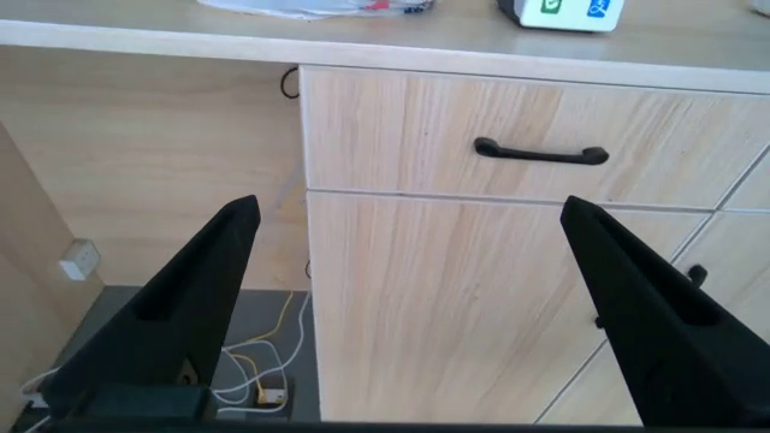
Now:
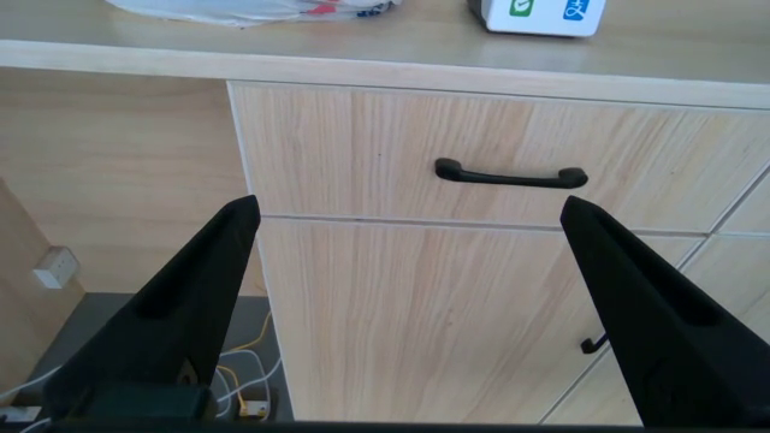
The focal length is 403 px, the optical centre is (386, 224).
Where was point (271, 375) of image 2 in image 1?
[288, 364]
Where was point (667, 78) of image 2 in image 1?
[679, 66]
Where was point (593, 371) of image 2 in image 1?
[604, 348]
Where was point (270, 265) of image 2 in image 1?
[316, 238]
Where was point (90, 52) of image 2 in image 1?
[187, 39]
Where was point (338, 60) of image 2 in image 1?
[398, 48]
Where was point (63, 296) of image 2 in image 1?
[85, 288]
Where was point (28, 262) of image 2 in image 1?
[54, 254]
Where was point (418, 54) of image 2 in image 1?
[464, 44]
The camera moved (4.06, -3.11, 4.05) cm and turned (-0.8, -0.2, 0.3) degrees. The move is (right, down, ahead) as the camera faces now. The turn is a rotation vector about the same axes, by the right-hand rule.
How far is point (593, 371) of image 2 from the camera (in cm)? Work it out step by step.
Same point in image 1: (604, 348)
Lens distortion: small
Without the rotation = (604, 348) rotated by (0.8, 0.2, -0.3) degrees = (606, 341)
Parallax in y = 341 - 371 = -30 px
Pixels from centre = 341 - 224 = 117 px
Depth = (focal length × move down - pixels from centre × move ahead) / parallax = (403 × (-3.11) - 117 × 4.05) / (-30) = (-1253.33 - 473.85) / (-30) = -1727.18 / (-30) = 57.6 cm
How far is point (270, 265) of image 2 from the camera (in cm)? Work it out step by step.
Same point in image 1: (316, 238)
Lens distortion: small
Without the rotation = (316, 238) rotated by (0.8, 0.2, -0.3) degrees = (318, 233)
Parallax in x = 318 - 270 = 48 px
Pixels from centre = 318 - 386 = -68 px
Depth = (focal length × move right - pixels from centre × move ahead) / parallax = (403 × 4.06 - (-68) × 4.05) / 48 = (1636.18 - (-275.4)) / 48 = 1911.58 / 48 = 39.8 cm
